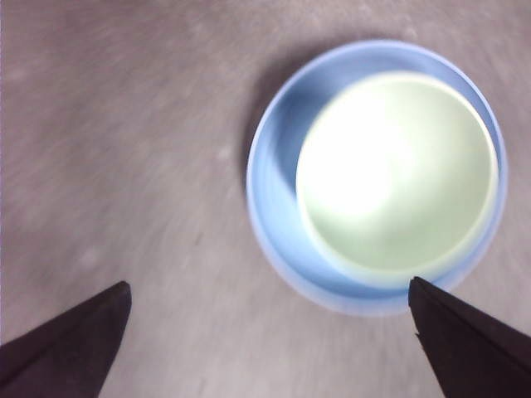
Tell me which way the green bowl near (397,166) should move sideways to be centred in the frame.
Answer:
Left
The blue plate near (284,240) stays where it is. Does the green bowl near (397,166) need to move up or down in the image to get there?
Answer:
Down
Direction check: does moving the green bowl near (397,166) to the blue plate near (284,240) mean going left or right in the image?
Answer:
Left
